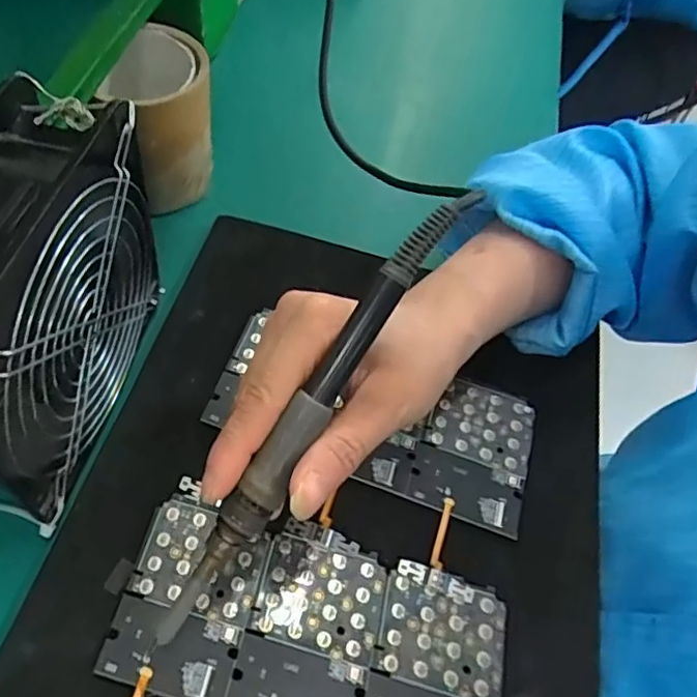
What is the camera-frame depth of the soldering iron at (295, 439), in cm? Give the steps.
Edges: (453, 200), (163, 646)
Physical size across the view ≈ 20.2 cm
Size in the image = √((453 - 163)² + (646 - 200)²) = 532 px
Focal length ≈ 610 px
Depth = focal length · physical size / size in the image = 610 · 20.2 / 532 = 23.2 cm
